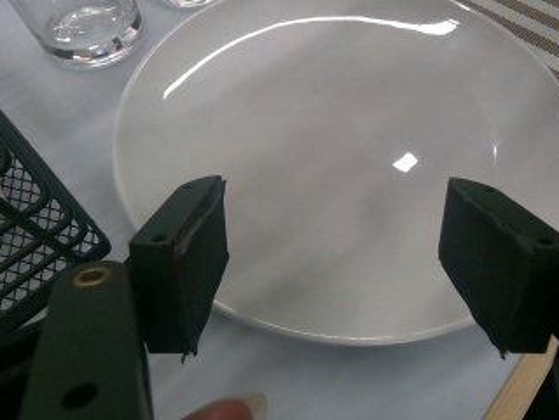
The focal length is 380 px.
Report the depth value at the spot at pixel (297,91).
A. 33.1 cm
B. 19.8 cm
B. 19.8 cm
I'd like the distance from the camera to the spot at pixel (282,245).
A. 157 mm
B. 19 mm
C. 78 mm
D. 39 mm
A. 157 mm
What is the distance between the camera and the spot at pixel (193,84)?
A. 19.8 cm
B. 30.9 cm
A. 19.8 cm
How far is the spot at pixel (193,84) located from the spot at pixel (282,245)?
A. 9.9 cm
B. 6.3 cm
A. 9.9 cm
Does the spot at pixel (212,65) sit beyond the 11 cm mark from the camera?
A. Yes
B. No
A. Yes
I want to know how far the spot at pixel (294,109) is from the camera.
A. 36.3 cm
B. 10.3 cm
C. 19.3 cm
C. 19.3 cm
